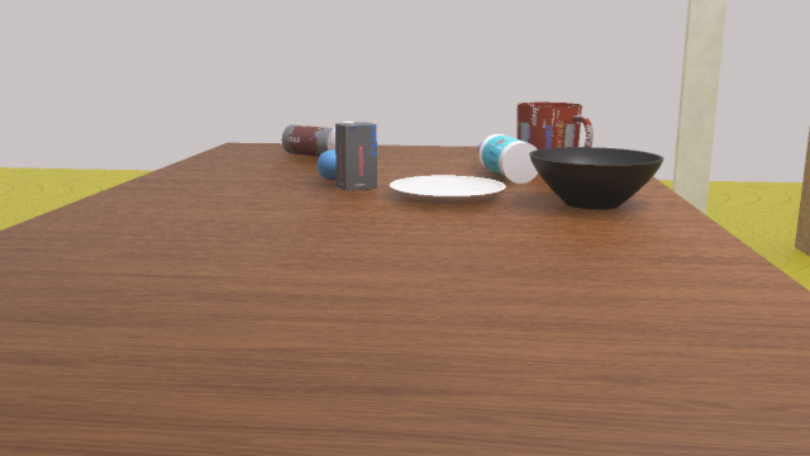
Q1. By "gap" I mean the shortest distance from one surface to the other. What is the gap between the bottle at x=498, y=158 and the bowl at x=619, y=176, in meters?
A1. 0.073

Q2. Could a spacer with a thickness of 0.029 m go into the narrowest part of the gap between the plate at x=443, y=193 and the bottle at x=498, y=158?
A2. yes

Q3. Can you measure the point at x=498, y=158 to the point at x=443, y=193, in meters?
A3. 0.126

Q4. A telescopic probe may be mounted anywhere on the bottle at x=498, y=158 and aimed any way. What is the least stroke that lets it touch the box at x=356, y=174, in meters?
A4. 0.166

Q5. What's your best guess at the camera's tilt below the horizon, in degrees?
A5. 13

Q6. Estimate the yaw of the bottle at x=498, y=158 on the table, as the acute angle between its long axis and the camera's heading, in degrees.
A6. 12

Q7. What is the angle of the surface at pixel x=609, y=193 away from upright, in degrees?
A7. 42

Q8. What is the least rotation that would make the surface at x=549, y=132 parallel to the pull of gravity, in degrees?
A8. 2

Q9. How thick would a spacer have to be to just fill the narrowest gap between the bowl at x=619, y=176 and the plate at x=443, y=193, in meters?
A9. 0.042

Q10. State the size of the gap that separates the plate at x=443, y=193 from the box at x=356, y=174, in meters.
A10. 0.032

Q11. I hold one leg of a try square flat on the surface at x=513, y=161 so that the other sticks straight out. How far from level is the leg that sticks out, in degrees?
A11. 0

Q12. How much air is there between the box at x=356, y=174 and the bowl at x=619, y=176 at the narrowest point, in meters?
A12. 0.193

